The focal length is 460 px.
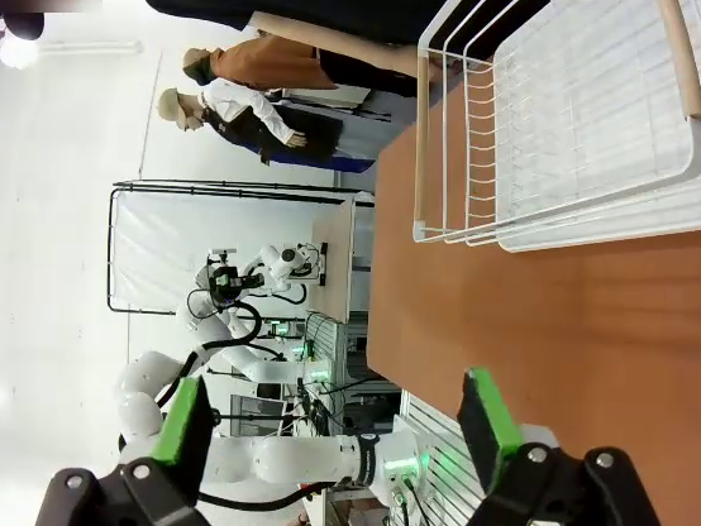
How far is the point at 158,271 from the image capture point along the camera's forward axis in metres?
3.566

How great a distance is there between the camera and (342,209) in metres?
2.439

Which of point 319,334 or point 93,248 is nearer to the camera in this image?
point 319,334

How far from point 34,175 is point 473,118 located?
5.330m

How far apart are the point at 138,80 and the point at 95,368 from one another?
134.68 inches

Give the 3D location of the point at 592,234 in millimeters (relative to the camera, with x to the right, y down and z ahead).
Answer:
(268, -32, 457)

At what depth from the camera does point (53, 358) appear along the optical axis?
433.6cm

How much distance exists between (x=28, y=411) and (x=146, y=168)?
3.184m

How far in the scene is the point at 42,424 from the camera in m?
4.197

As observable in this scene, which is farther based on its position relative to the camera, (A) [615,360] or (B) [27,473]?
(B) [27,473]

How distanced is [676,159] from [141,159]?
17.431ft

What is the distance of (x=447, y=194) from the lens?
837 mm

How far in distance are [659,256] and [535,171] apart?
0.773 ft

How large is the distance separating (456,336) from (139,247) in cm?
338.0

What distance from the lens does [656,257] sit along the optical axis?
37.4 centimetres

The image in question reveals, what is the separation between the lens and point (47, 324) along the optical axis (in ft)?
14.229

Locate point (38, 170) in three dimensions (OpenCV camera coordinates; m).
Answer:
(-3.607, -1.097, 4.358)

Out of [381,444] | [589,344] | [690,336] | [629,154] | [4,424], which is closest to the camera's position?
[690,336]

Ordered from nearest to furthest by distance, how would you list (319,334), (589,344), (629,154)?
(629,154) < (589,344) < (319,334)

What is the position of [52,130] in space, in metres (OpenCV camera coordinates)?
(-3.494, -1.575, 4.420)

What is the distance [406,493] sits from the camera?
97.5 centimetres

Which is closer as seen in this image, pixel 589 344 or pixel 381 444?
pixel 589 344

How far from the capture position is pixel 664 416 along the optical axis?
33.7 centimetres
